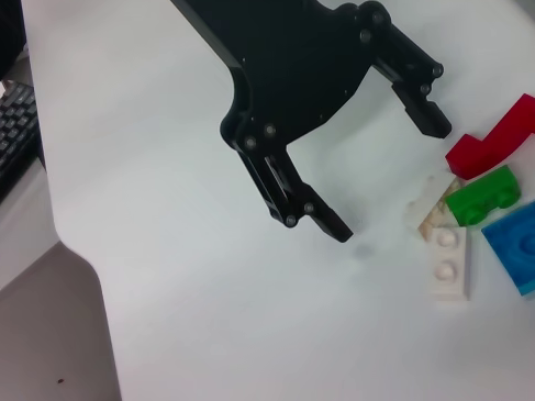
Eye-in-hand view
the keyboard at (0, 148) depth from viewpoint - 826 mm.
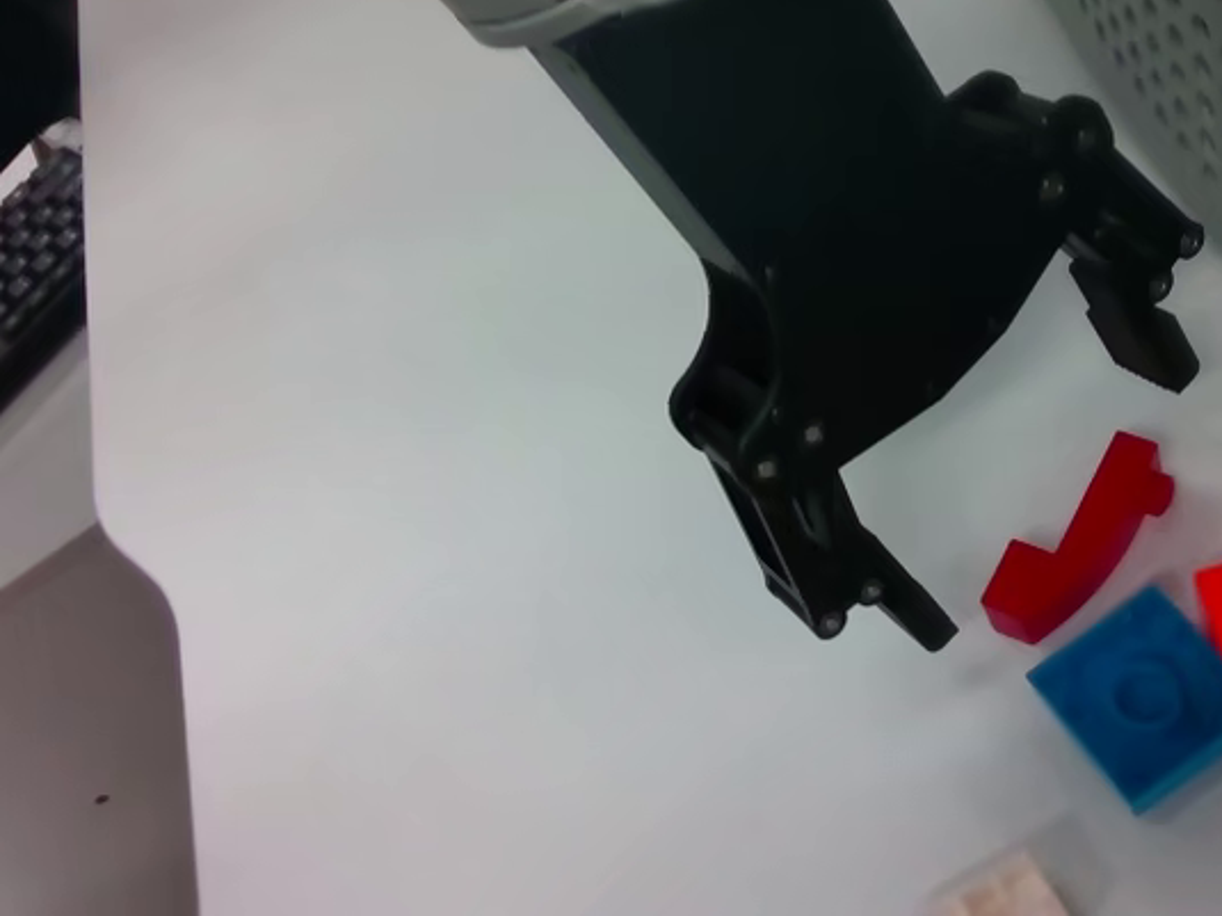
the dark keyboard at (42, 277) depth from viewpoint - 794 mm.
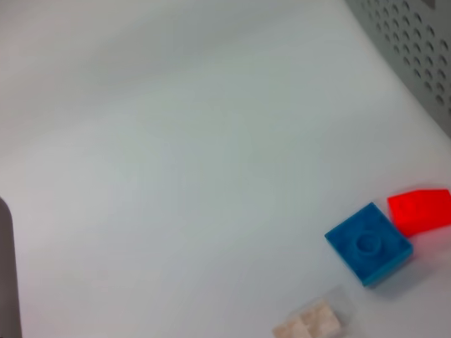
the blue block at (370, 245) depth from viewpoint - 261 mm.
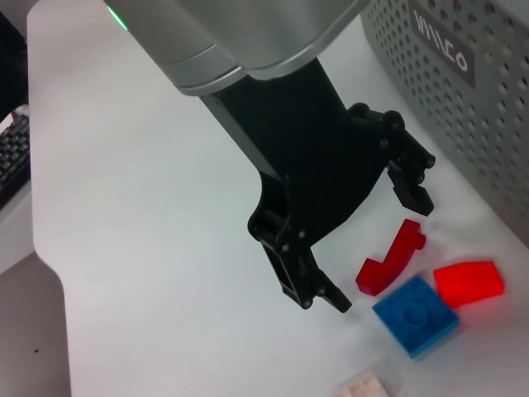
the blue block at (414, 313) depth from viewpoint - 263 mm.
